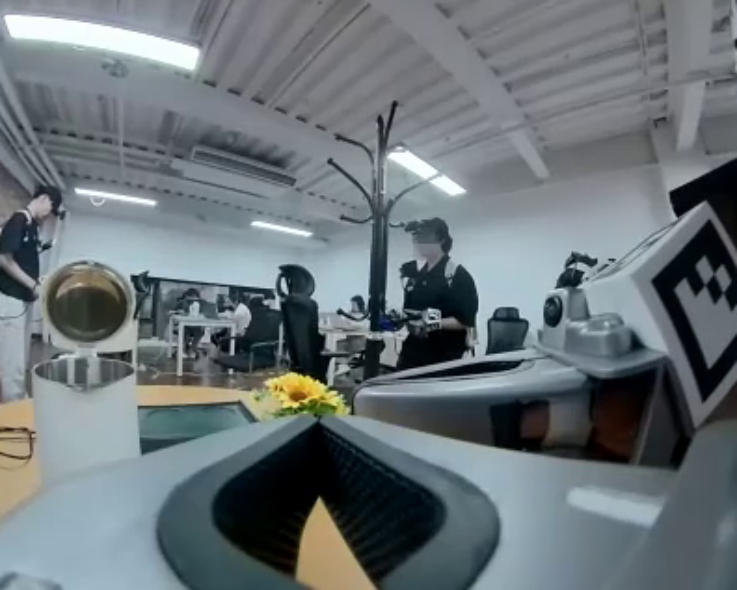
Operator: ok so the surface at (x=287, y=174) and the surface at (x=306, y=149), which one is further away from the camera in this shot
Robot: the surface at (x=287, y=174)
Operator: ok so the surface at (x=222, y=105) and the surface at (x=481, y=499), which one is further away from the camera in this shot
Robot: the surface at (x=222, y=105)
Operator: ok so the surface at (x=246, y=270) and the surface at (x=214, y=313), which one is further away from the camera in this shot
Robot: the surface at (x=246, y=270)
Operator: How long would a straight line from the surface at (x=315, y=343) to the surface at (x=481, y=499) be?
Robot: about 117 centimetres
Operator: Checking: how far is the surface at (x=315, y=343) from my camera right now?
Robot: about 118 centimetres
Operator: What's the length of the vector from the surface at (x=214, y=313) to the surface at (x=246, y=270)?
Robot: about 116 centimetres
Operator: Tell me the distance between the surface at (x=287, y=174) and the surface at (x=306, y=149).
Robot: about 83 centimetres
